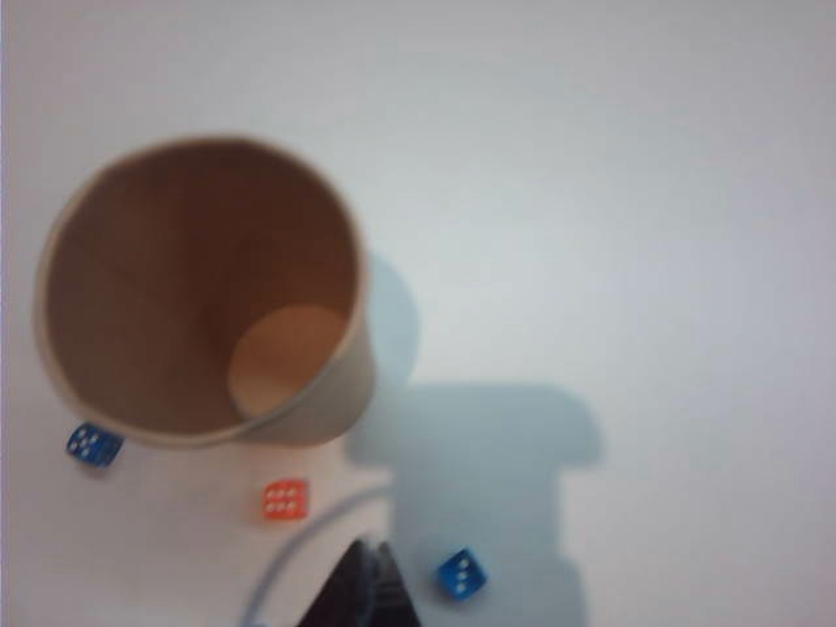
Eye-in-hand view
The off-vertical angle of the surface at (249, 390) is 89°.
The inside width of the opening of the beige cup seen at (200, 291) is 2.7 inches.
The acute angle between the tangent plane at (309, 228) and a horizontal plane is 85°.
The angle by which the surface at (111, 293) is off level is 84°.
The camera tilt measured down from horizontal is 70°.
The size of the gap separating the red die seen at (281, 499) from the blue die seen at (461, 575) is 1.8 inches.
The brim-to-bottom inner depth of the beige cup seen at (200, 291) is 3.6 inches.
